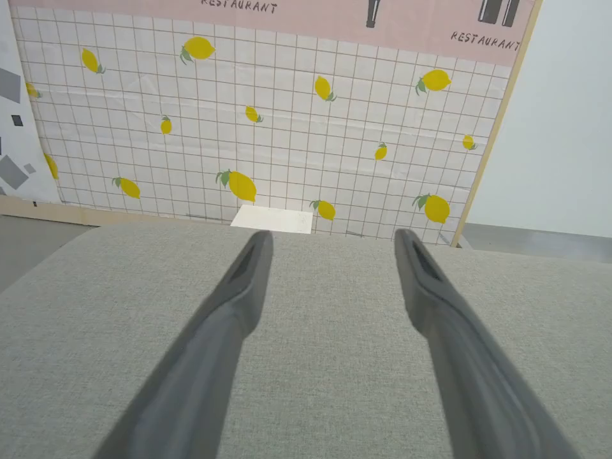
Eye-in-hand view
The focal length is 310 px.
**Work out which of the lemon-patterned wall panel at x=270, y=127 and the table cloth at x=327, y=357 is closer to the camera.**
table cloth

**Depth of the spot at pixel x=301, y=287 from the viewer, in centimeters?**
33.1

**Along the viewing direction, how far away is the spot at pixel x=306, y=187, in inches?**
35.8

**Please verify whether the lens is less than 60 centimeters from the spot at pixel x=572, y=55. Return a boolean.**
false

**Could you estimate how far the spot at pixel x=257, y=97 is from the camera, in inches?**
31.1

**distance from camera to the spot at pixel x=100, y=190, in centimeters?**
95.8

